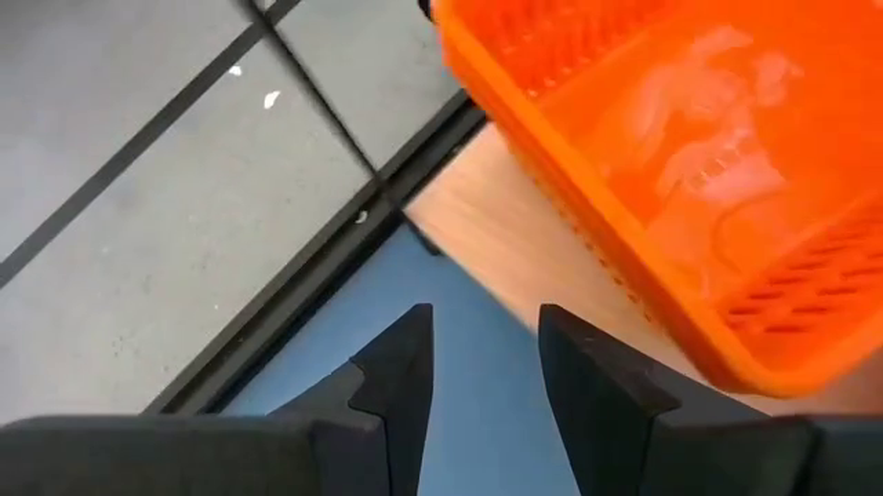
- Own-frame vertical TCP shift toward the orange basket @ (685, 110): up
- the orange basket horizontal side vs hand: right
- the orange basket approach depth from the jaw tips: 2.3 inches
